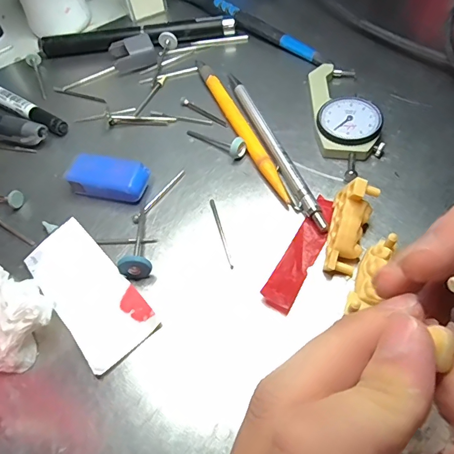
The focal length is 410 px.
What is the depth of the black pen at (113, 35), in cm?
31.3
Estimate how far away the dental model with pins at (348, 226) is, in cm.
20.7
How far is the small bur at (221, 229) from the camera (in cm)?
22.1
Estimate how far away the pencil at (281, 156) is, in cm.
24.9
